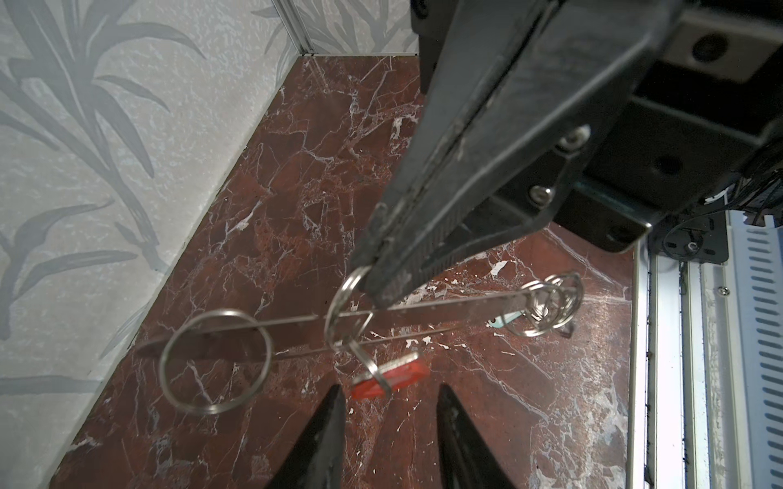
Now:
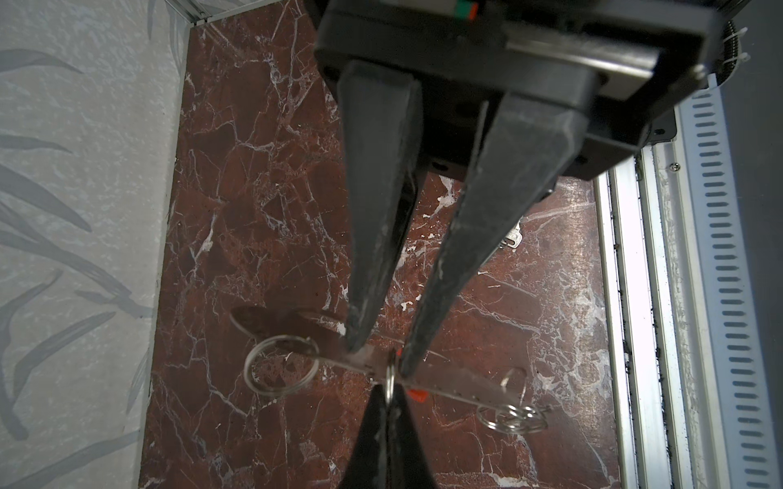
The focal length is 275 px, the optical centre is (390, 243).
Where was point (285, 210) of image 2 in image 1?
[324, 216]
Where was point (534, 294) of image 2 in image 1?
[549, 376]
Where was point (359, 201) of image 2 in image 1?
moved
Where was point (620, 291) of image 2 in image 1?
[648, 406]
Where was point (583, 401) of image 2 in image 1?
out of view
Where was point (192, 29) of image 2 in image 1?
[299, 58]
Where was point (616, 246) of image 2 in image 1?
[648, 354]
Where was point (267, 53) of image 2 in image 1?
[353, 89]
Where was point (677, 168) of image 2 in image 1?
[726, 292]
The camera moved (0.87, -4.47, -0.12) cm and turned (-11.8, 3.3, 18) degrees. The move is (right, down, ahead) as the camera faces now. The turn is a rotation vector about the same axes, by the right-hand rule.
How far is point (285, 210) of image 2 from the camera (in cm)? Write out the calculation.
Match in image 1: (324, 216)
Lens distortion: small
With the camera's turn undone = (324, 216) rotated by (11.8, -3.3, -18) degrees = (290, 183)
Shift in y = 183 - 210 = -27 px
Pixels from centre = 183 - 243 = -60 px
Depth = (focal length * move down - pixels from centre * move ahead) / shift = (275 * (-4.47) - (-60) * (-0.12)) / (-27) = (-1229.25 - 7.2) / (-27) = -1236.45 / (-27) = 45.8 cm
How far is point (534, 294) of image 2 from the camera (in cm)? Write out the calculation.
Match in image 1: (549, 376)
Lens distortion: small, but non-square pixels can throw off triangulation
Depth by eye ≈ 34.3 cm
